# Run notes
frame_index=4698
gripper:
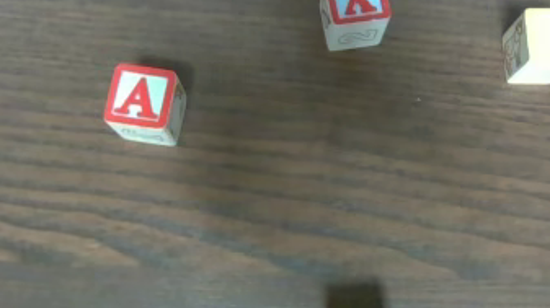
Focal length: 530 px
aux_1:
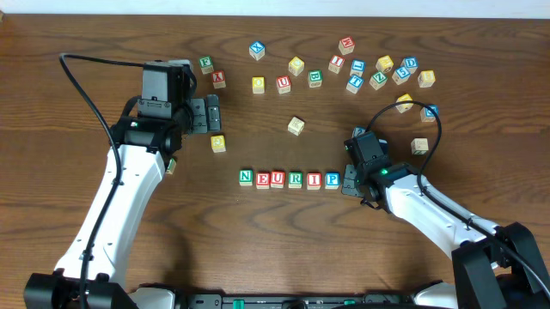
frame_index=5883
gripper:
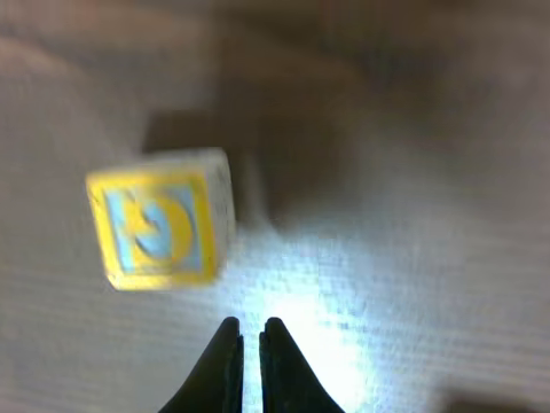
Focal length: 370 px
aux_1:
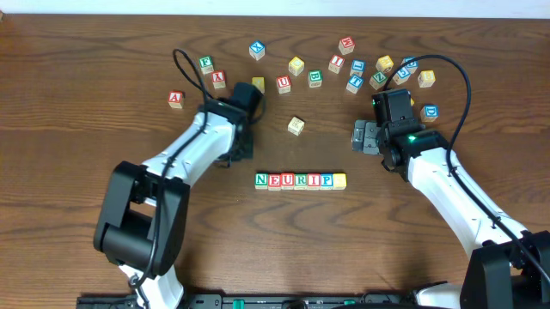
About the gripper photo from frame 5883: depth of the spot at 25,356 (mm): 143
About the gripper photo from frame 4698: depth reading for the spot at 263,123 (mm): 287
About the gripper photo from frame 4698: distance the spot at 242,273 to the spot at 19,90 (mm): 155
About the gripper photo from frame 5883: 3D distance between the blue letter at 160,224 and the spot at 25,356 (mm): 106
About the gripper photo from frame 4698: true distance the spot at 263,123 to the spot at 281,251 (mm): 69
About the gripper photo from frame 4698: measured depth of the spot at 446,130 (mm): 284
